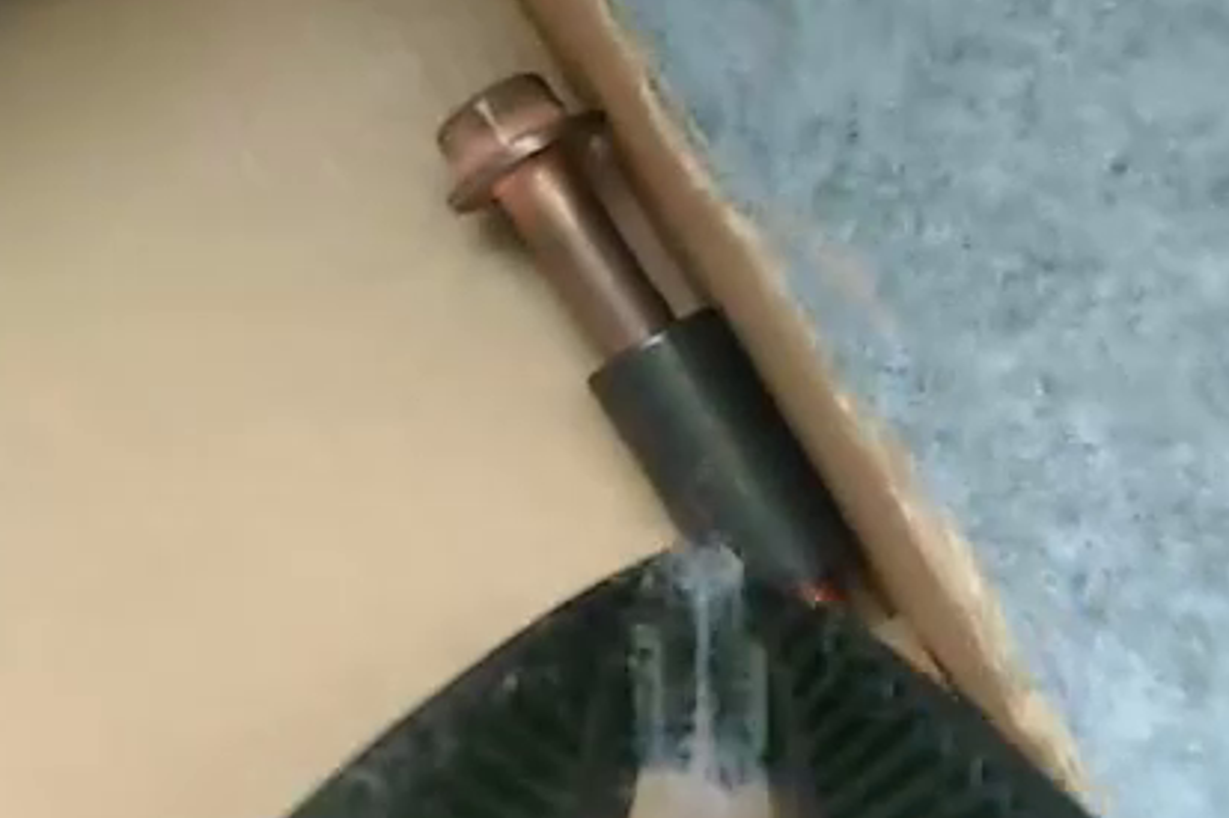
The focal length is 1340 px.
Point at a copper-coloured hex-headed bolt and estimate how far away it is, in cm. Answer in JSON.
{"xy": [507, 138], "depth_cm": 15.9}
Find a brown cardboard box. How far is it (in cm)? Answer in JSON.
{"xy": [203, 435], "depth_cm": 17.2}
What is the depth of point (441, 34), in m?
0.167
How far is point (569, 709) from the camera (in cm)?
10.4
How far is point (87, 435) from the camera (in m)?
0.171
